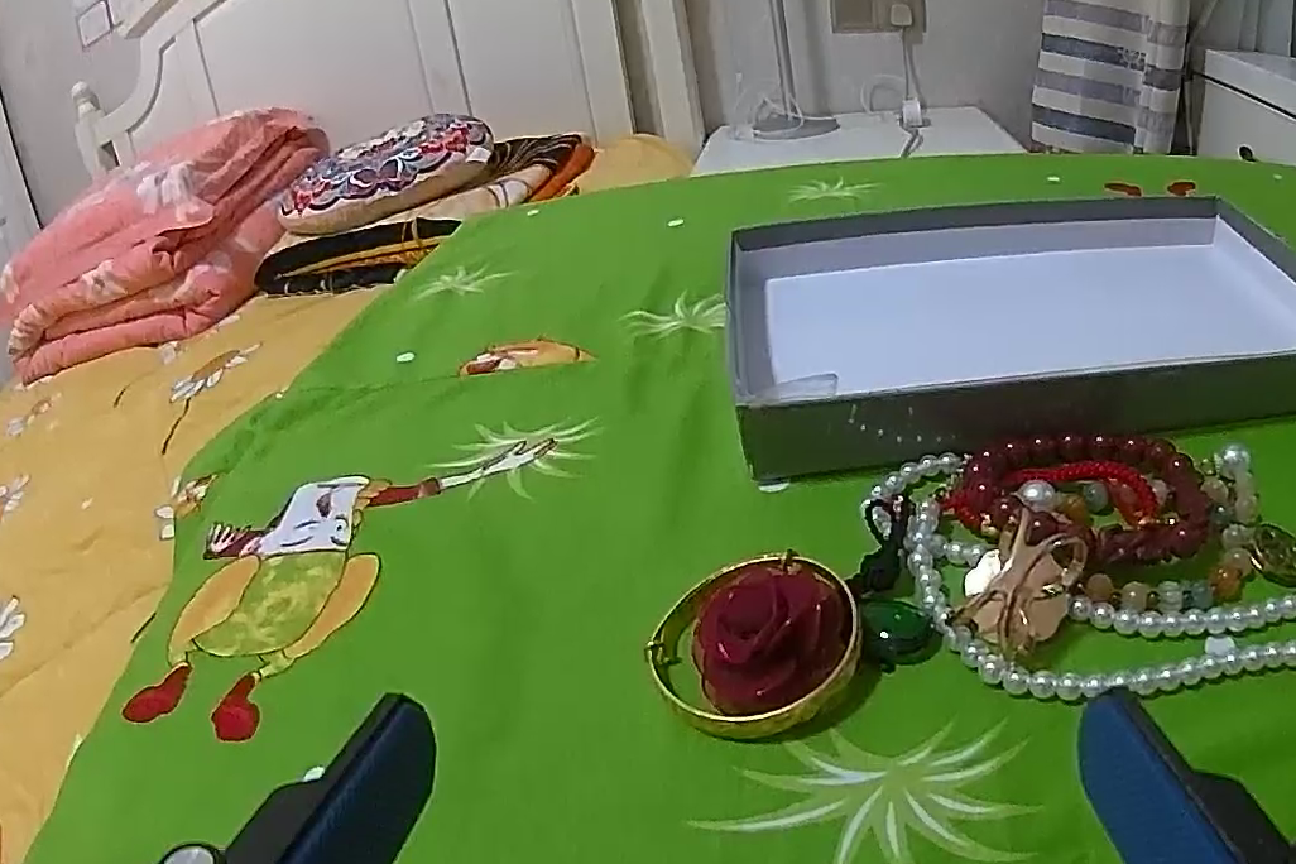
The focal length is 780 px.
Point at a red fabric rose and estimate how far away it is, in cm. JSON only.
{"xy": [771, 634], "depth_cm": 20.3}
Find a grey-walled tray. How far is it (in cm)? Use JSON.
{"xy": [889, 337], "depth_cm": 34.5}
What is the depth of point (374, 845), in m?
0.086
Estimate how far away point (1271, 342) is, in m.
0.312
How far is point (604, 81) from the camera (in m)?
1.313
